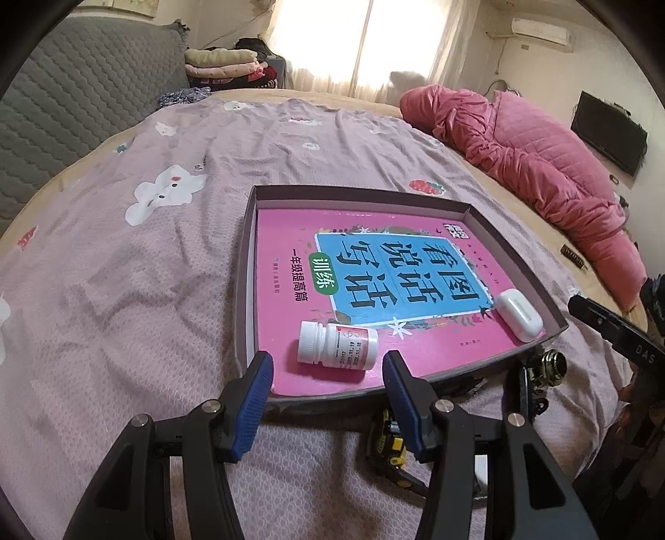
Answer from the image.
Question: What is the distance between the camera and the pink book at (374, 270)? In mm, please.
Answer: 227 mm from the camera.

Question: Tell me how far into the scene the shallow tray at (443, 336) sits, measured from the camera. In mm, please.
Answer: Depth: 187 mm.

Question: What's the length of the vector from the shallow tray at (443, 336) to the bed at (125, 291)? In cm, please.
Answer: 27 cm

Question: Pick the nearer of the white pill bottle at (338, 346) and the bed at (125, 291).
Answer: The nearer one is the white pill bottle.

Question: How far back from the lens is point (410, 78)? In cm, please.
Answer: Somewhere near 201 cm.

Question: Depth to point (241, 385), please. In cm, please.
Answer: That's 9 cm.

